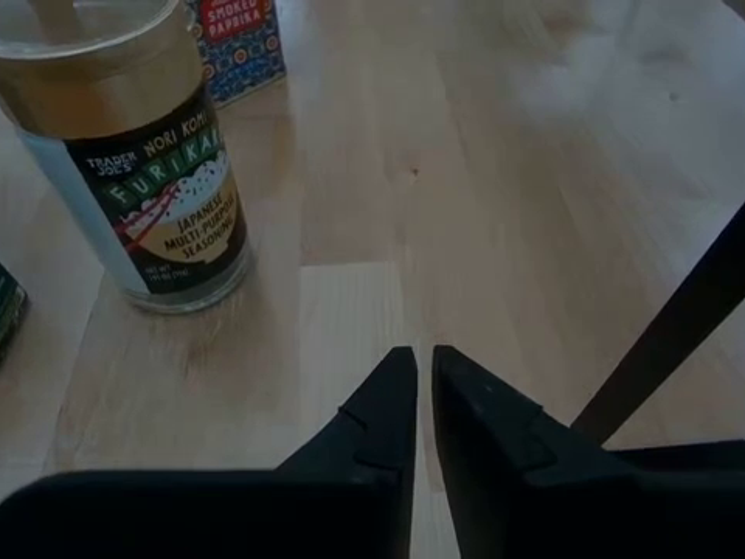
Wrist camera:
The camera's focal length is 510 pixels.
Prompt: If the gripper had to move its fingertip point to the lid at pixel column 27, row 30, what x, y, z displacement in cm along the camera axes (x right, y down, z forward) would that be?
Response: [-10.8, -8.9, 3.1]

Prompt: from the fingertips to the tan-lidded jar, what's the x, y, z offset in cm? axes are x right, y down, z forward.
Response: [-8.5, -7.5, 2.1]

